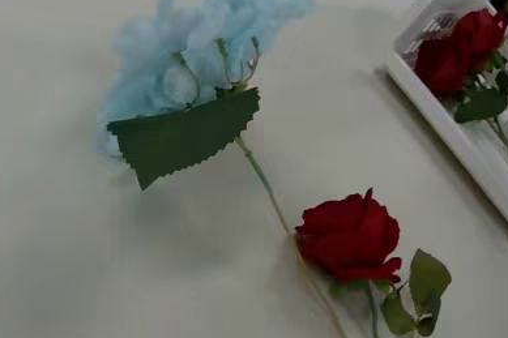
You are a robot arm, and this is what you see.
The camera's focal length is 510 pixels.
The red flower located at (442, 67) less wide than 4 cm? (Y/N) N
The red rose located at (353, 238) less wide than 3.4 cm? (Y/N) N
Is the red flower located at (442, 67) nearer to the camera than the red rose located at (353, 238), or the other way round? the red rose
